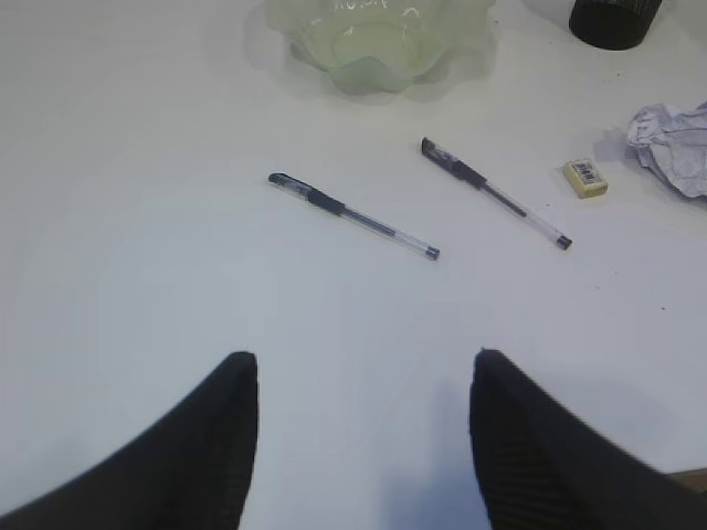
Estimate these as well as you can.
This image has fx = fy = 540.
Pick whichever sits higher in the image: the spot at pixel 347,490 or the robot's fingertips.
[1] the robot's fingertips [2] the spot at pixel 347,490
1
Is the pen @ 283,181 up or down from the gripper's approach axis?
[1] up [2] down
2
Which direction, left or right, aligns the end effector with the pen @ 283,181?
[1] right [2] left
2
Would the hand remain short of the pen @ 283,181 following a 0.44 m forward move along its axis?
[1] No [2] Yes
1
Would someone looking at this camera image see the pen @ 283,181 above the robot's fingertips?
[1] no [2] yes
2
